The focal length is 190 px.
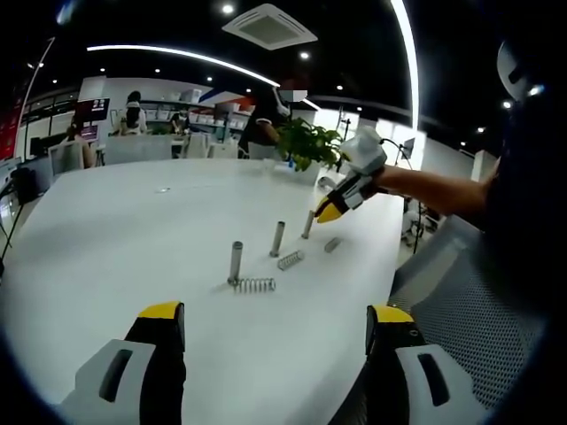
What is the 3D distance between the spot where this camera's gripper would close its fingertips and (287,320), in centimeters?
8.5

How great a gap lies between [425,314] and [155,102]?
513.7cm

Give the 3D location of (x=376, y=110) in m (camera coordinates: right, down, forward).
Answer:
(2.523, -2.869, 3.827)

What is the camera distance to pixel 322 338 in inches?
6.53

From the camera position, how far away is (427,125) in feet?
9.957

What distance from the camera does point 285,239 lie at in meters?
0.352

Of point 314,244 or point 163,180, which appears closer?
point 314,244

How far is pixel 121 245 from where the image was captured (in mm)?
214

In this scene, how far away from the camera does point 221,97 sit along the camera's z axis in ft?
13.161

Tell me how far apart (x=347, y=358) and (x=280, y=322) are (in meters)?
0.083

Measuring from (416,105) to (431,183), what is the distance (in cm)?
410.0

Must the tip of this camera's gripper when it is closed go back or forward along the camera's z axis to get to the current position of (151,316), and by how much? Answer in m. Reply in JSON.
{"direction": "back", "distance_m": 0.043}

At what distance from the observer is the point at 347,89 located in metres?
3.532

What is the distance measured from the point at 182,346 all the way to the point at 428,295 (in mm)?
291

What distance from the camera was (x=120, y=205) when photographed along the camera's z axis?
0.319 metres

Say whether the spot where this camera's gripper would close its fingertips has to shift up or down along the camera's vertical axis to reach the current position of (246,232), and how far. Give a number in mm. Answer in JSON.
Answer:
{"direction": "up", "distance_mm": 34}

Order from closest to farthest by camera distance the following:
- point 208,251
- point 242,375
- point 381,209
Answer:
1. point 242,375
2. point 208,251
3. point 381,209

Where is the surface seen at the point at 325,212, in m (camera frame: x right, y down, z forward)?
(0.086, -0.014, 0.346)

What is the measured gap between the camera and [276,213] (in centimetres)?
46.8

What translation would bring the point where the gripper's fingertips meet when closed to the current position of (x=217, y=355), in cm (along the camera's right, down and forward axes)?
(-5.9, 6.2, 1.1)

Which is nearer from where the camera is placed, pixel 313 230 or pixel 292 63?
pixel 313 230

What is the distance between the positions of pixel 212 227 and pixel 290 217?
198mm

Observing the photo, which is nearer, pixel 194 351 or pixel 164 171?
pixel 194 351

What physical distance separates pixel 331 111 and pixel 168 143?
496.6cm

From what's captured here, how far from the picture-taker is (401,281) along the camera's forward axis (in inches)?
11.44

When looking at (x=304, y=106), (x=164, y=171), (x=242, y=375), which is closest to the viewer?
(x=242, y=375)

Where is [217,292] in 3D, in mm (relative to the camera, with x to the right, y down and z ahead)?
(-73, 86, 199)
